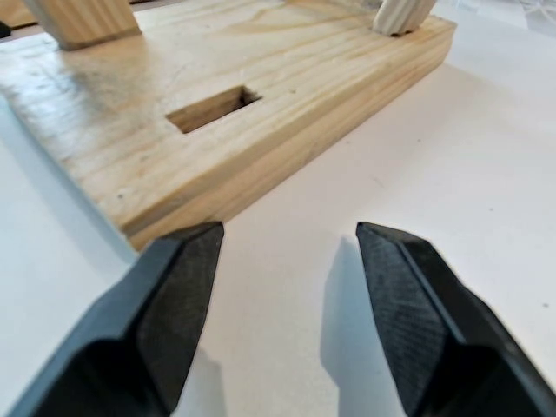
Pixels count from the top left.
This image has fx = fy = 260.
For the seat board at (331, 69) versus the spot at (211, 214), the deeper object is the seat board at (331, 69).
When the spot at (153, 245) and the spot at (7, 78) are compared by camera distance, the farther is the spot at (7, 78).
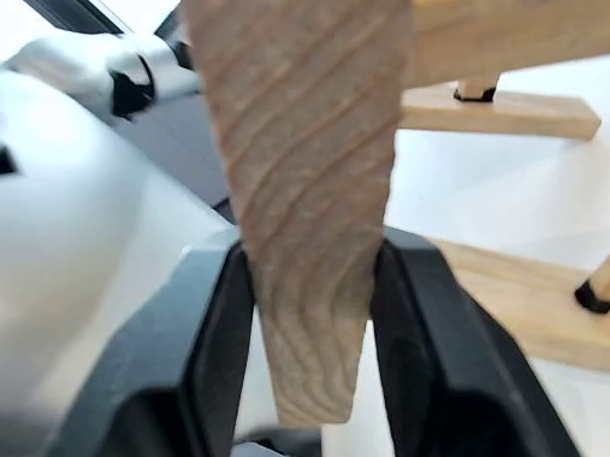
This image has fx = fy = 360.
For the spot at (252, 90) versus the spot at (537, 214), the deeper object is the spot at (537, 214).
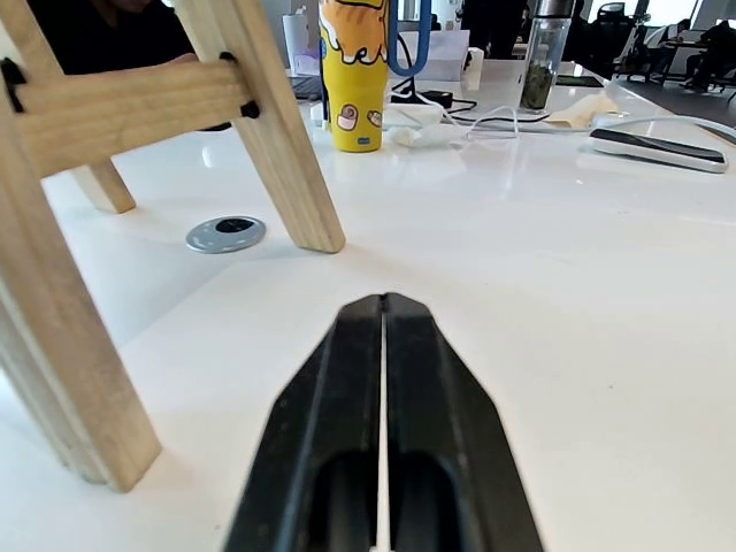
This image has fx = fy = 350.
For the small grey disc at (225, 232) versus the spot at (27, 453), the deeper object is the small grey disc at (225, 232).
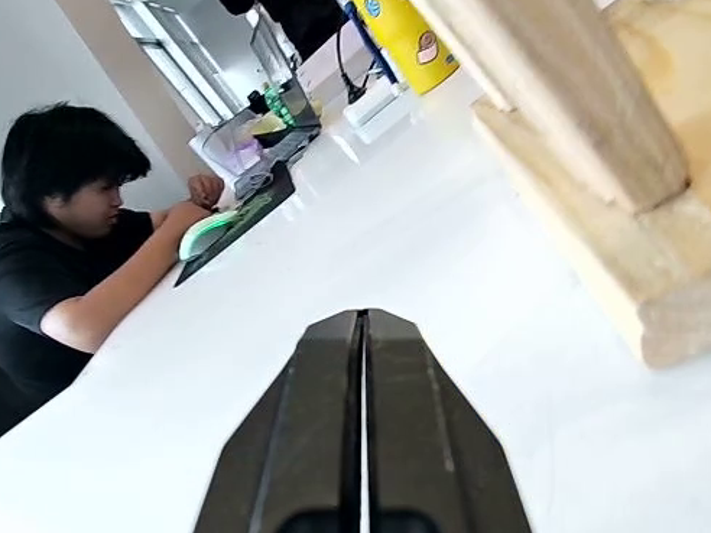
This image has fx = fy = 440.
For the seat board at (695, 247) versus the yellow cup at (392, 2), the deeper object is the yellow cup.
